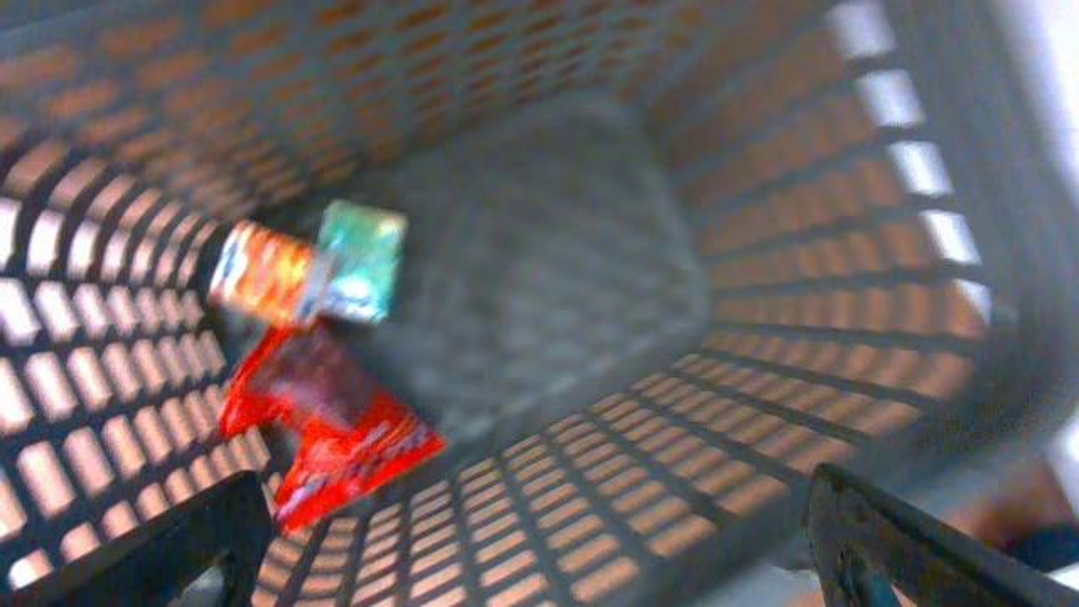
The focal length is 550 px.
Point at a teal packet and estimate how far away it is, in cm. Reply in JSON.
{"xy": [361, 233], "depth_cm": 37.9}
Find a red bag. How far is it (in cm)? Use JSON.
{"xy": [300, 386], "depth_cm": 34.4}
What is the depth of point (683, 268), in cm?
44.8
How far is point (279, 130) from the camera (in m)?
0.29
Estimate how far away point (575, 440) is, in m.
0.37
